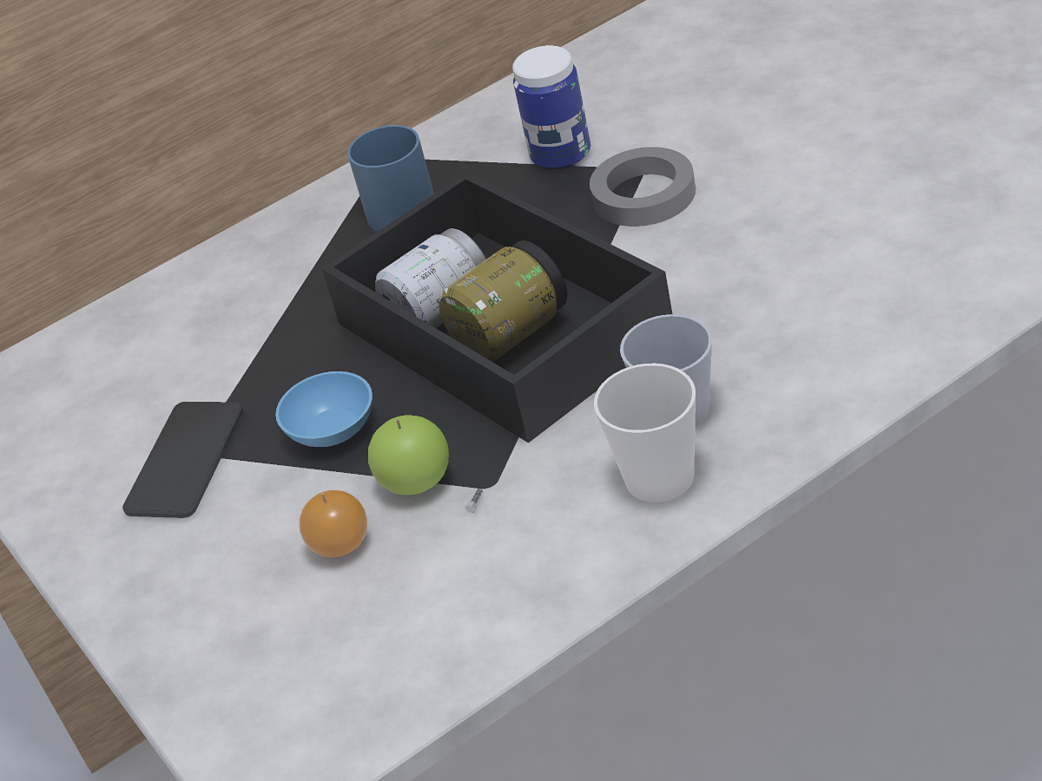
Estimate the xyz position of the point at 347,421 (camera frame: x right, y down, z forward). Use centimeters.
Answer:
(-17.0, 3.0, 174.2)

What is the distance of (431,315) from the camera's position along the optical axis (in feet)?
5.836

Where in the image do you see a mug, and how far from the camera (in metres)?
[389, 173], 1.918 metres

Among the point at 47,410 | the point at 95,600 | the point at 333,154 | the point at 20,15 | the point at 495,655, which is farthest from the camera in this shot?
the point at 333,154

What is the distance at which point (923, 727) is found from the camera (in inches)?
93.43

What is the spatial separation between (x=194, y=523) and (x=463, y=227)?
45.7 centimetres

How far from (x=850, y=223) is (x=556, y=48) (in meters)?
0.387

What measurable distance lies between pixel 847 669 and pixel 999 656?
0.208 m

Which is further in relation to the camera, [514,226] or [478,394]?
[514,226]

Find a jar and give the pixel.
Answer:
[550,107]

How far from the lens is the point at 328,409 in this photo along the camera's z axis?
1761 millimetres

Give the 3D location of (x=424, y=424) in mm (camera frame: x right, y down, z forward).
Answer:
(-89, 31, 1626)

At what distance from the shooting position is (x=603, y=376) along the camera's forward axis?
171.1 centimetres

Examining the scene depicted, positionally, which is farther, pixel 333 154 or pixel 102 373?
pixel 333 154

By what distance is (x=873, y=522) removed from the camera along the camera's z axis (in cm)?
266.3

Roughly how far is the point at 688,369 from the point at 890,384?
20.2 centimetres

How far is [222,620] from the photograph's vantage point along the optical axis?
1578mm

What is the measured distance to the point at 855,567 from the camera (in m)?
2.605

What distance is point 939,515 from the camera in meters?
2.651
